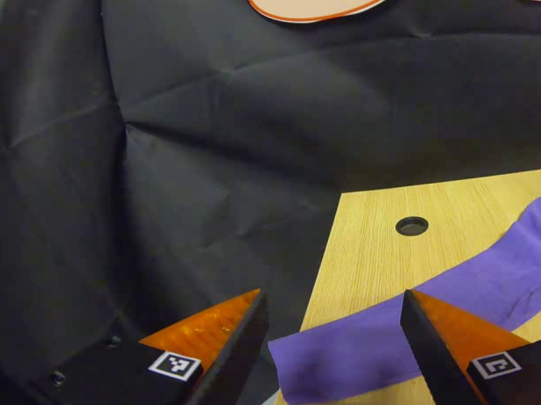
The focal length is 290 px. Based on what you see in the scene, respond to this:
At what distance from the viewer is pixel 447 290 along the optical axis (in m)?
0.300

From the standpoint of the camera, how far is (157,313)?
0.722 m

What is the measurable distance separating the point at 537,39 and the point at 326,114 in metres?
0.440

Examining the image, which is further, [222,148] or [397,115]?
[222,148]

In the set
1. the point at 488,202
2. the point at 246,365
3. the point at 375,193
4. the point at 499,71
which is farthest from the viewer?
the point at 375,193

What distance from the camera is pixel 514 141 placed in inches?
15.28

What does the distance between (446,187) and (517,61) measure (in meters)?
0.337

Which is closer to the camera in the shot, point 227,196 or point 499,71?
point 499,71

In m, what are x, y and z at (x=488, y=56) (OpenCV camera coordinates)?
(0.349, -0.278, 0.301)

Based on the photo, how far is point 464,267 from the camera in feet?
1.047

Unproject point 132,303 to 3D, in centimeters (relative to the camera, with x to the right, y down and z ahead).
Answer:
(-38.9, 31.0, 65.7)

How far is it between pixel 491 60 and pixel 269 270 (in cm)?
72.8

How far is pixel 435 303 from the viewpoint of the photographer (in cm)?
11.7

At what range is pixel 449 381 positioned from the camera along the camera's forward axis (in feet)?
0.209

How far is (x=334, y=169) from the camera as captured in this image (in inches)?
22.52

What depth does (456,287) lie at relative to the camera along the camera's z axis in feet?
0.972

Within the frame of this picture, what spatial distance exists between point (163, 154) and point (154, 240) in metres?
0.249

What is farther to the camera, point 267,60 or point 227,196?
point 227,196

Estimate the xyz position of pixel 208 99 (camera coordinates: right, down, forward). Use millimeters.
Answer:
(-132, -225, 517)

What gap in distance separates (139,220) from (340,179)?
1.644ft

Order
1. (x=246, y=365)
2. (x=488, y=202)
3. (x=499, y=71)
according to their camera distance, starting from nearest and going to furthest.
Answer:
(x=246, y=365)
(x=499, y=71)
(x=488, y=202)

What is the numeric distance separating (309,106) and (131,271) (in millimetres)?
624

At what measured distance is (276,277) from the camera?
0.723m
